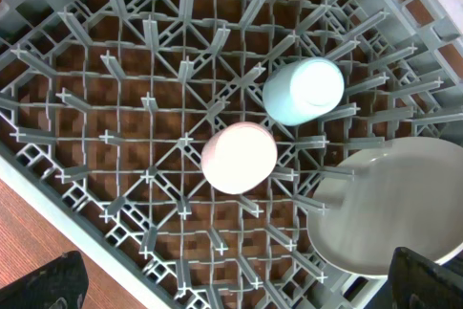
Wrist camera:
TCP lateral offset to the light-blue cup (inches): right by 2.5
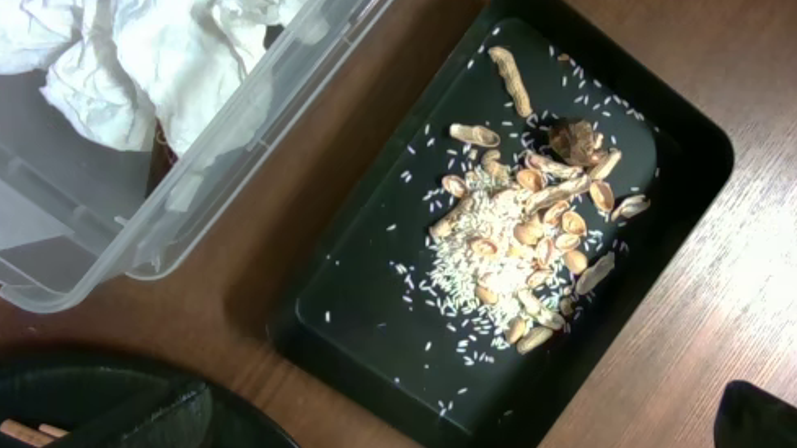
TCP lateral offset to the chopstick at column 20, row 430 (inches): left by 11.1
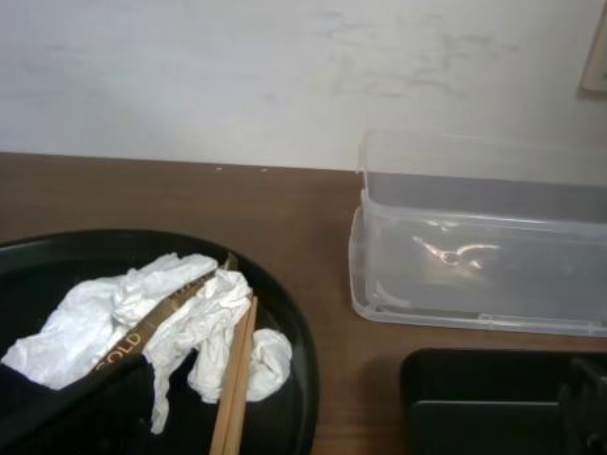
TCP lateral offset to the chopstick (inches): left by 2.9
